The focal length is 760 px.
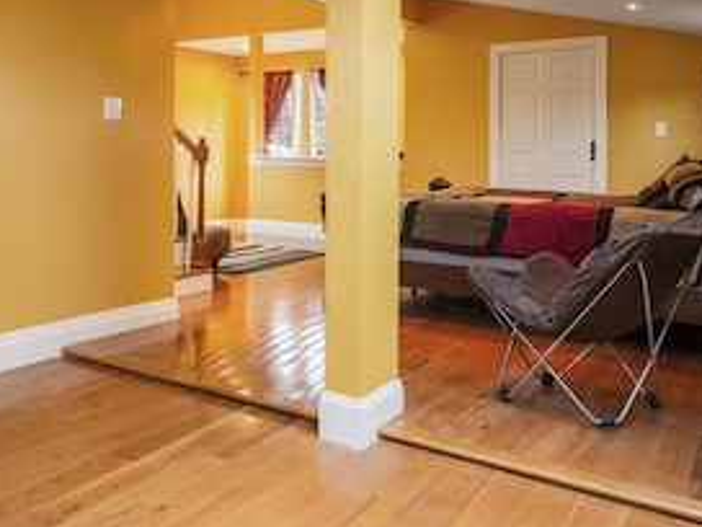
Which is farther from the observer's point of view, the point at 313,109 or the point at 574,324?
the point at 313,109

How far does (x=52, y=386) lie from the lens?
11.0ft

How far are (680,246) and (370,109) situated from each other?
4.32 feet

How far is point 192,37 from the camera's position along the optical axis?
8.23 metres

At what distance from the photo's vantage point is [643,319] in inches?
131

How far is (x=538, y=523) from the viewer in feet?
8.16

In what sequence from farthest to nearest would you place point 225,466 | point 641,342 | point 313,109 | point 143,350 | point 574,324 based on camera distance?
point 313,109, point 641,342, point 143,350, point 574,324, point 225,466

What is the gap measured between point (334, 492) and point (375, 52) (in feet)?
5.07

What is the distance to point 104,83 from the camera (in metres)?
3.97

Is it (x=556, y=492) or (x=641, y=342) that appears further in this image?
(x=641, y=342)

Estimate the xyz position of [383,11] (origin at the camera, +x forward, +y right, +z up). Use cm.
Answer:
(288, 12, 98)

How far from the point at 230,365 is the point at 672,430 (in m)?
1.85

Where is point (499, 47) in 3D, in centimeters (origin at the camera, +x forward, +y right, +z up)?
(764, 143, 217)

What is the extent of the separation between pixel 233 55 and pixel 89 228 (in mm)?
6039

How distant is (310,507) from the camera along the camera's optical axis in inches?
96.7

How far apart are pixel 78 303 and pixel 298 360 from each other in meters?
1.21

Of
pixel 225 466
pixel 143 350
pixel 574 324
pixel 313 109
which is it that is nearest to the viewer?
pixel 225 466

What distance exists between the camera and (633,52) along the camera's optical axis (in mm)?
7200

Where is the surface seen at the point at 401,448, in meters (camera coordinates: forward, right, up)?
(2.97, 0.16, -0.65)

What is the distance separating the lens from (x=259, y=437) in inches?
116

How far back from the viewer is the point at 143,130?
4299 mm

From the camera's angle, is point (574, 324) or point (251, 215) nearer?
point (574, 324)

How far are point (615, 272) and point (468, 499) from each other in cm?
108
